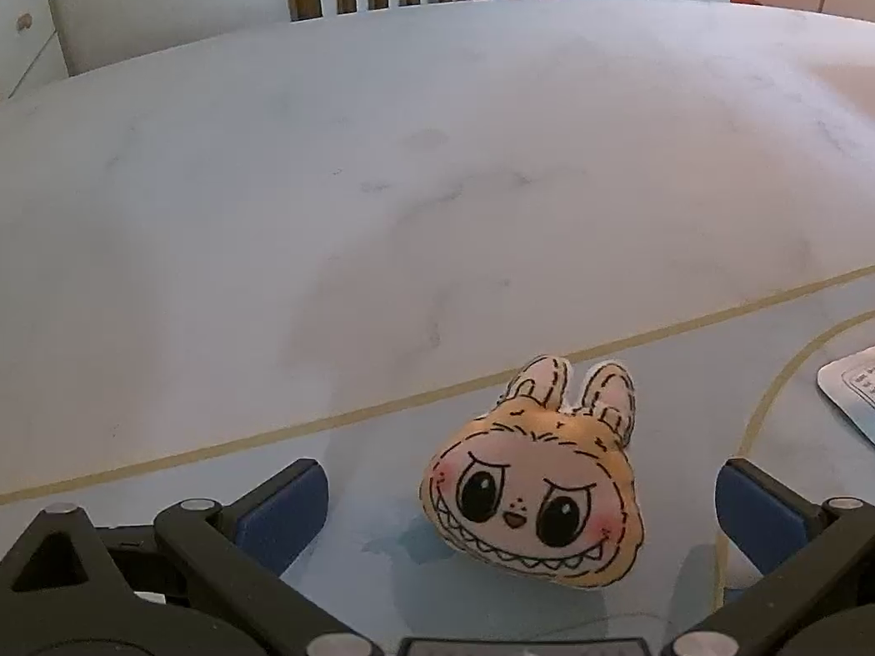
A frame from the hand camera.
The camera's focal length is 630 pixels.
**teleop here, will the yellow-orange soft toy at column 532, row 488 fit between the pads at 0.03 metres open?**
no

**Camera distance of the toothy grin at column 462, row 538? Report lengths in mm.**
136 millimetres

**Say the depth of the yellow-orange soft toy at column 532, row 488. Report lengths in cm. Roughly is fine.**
13 centimetres

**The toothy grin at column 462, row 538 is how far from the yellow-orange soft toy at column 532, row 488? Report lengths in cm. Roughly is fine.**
2 centimetres

